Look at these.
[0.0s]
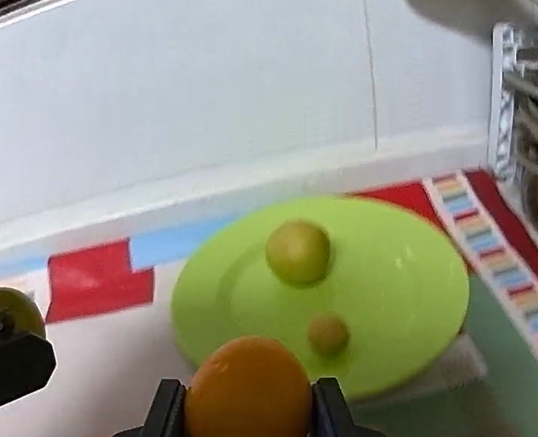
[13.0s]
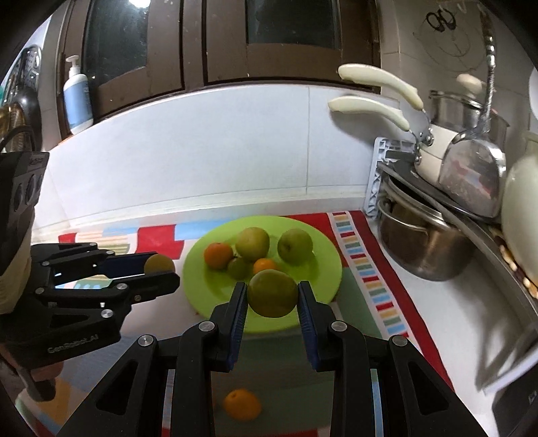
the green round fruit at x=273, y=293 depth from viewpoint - 10.7 centimetres
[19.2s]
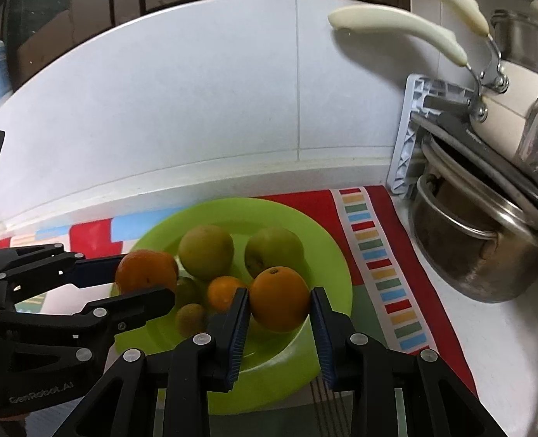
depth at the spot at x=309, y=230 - 23.1 centimetres
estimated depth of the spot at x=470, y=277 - 15.8 centimetres
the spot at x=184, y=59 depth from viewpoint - 18.8 centimetres
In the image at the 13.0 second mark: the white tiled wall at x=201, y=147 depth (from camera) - 31.1 centimetres
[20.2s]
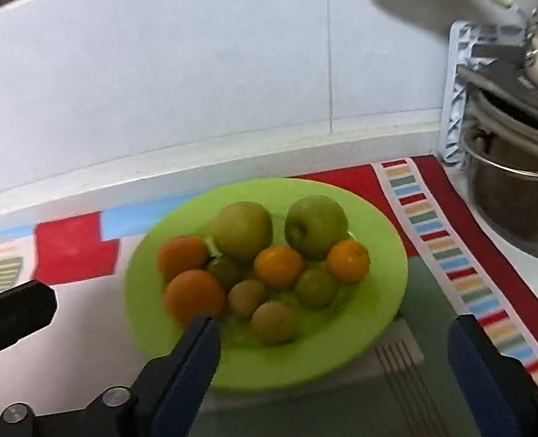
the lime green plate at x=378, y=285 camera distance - 25.9 centimetres
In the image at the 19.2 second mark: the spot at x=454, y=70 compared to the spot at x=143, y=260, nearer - The spot at x=143, y=260
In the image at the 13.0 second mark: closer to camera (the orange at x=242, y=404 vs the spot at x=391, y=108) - The orange at x=242, y=404
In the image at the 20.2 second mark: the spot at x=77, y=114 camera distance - 33.3 centimetres
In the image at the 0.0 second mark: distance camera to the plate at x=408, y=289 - 33.1 centimetres
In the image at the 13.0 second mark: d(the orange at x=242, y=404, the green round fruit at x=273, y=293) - 11.1 centimetres
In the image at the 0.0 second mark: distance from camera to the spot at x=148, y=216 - 42.5 centimetres
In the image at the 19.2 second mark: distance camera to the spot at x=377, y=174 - 28.3 centimetres
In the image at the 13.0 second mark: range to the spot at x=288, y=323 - 20.4 centimetres
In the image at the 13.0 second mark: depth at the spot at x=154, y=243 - 33.7 centimetres
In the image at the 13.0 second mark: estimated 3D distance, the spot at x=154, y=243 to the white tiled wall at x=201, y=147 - 19.1 centimetres
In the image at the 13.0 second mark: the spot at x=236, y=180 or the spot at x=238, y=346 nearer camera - The spot at x=238, y=346
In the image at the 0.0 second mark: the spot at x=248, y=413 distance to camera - 9.8 centimetres
